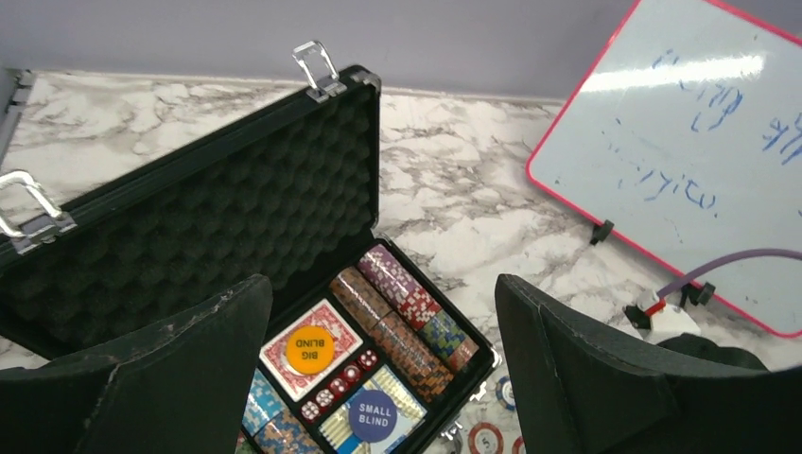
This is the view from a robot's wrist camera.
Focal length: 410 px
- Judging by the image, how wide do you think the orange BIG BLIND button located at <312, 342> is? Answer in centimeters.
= 4.8
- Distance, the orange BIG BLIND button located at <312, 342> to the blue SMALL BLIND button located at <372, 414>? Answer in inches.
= 3.7
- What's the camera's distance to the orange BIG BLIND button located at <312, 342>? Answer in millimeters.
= 421
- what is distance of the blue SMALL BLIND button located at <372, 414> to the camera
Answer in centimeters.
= 39.6
